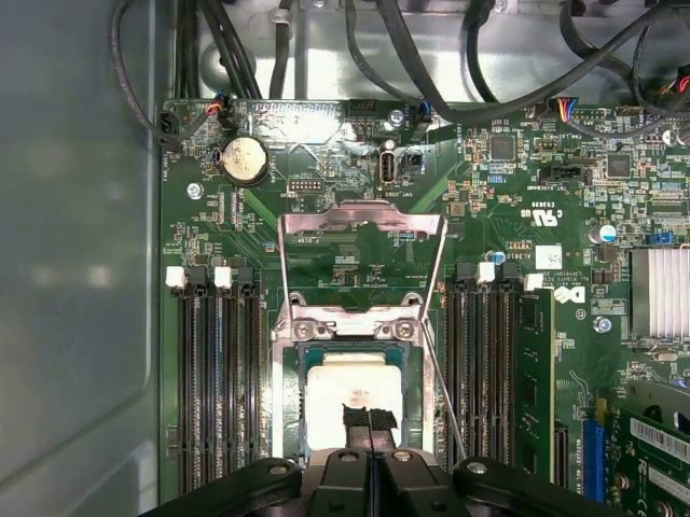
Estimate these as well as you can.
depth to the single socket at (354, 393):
190 millimeters
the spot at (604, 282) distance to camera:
205 millimeters
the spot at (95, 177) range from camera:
148 millimeters
